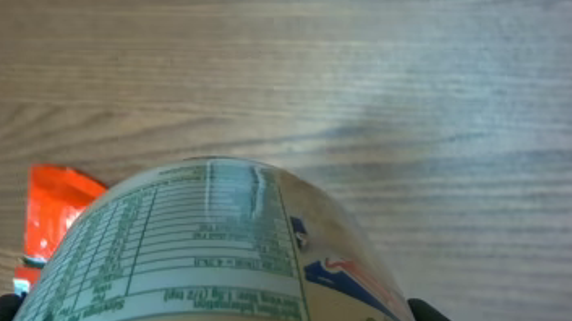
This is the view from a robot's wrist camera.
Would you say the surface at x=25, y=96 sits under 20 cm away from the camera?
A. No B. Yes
A. No
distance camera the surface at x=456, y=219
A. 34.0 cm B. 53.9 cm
A. 34.0 cm
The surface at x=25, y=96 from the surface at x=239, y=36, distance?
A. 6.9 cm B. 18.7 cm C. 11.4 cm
B. 18.7 cm
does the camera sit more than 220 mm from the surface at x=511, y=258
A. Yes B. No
A. Yes
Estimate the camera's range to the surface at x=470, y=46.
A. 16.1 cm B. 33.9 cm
B. 33.9 cm
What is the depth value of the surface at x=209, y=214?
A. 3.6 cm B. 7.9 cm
B. 7.9 cm
